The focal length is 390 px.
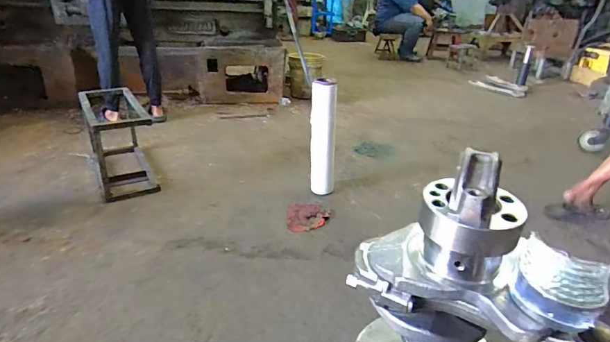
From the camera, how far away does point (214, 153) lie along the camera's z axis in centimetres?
238.7

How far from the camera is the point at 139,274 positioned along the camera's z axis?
131.6cm

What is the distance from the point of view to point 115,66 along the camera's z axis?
2.362m

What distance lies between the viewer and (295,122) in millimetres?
2702

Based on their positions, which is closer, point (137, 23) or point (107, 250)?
point (107, 250)

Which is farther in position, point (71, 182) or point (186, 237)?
point (71, 182)

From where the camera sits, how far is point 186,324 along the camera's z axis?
1.120m

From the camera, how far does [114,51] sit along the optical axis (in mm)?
2318

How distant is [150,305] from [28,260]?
53.0cm

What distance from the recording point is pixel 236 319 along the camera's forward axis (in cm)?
114.4

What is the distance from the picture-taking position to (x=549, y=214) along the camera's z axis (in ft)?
5.440

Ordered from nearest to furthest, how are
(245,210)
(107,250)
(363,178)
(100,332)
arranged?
(100,332) → (107,250) → (245,210) → (363,178)

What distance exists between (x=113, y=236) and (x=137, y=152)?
0.680 metres

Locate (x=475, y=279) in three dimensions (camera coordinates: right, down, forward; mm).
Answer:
(140, 90, 321)

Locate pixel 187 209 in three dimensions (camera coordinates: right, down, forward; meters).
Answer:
(-0.518, 0.167, 1.711)

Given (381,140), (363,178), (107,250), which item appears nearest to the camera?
(107,250)

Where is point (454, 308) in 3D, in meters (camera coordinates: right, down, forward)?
(0.128, 0.118, 0.334)

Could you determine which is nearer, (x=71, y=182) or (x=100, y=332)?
(x=100, y=332)

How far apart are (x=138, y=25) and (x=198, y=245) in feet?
5.089

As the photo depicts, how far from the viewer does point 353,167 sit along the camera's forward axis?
81.07 inches

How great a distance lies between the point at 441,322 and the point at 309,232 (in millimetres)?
1184

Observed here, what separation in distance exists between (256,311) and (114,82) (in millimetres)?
1850

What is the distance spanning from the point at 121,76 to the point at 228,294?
1.757 meters
